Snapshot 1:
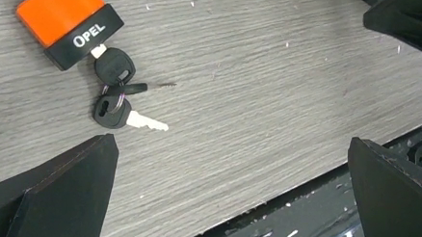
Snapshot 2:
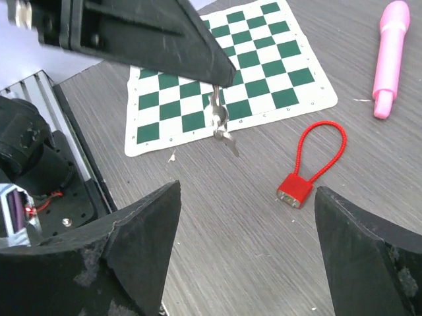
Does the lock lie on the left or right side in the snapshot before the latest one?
left
